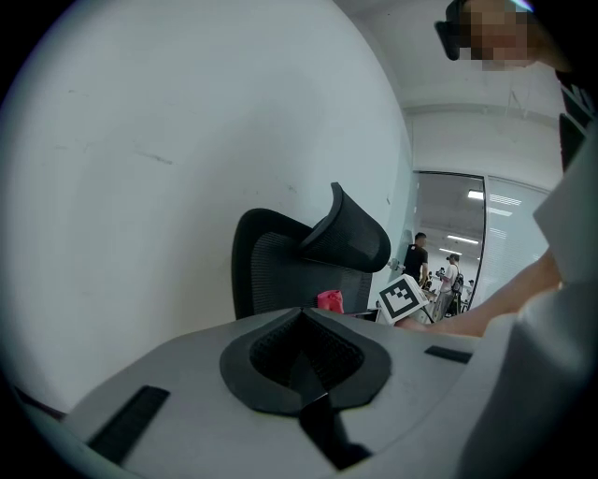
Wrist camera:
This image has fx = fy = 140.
Give the pixel coordinates of a chair. If it isn't there, say "N/A".
=> [281, 272]
Estimate how far pixel [351, 309] lies from the pink cloth at pixel [329, 300] in the physical scene. In centimeters, please. If it isn't there, say "N/A".
=> Roughly 19.8cm
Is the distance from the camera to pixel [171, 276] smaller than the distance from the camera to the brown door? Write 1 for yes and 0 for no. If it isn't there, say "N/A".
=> N/A
